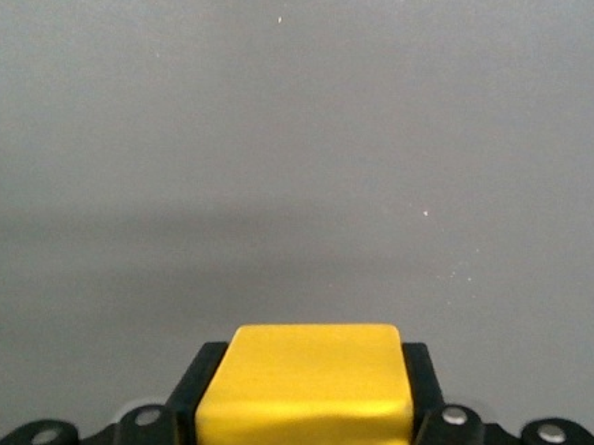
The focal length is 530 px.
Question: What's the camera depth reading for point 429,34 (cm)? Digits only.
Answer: 47.5

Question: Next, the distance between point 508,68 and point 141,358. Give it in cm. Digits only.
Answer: 48.9

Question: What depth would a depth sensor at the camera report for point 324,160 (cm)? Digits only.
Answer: 51.9

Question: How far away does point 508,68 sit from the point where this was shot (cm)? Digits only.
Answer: 47.7

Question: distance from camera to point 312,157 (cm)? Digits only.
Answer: 51.9

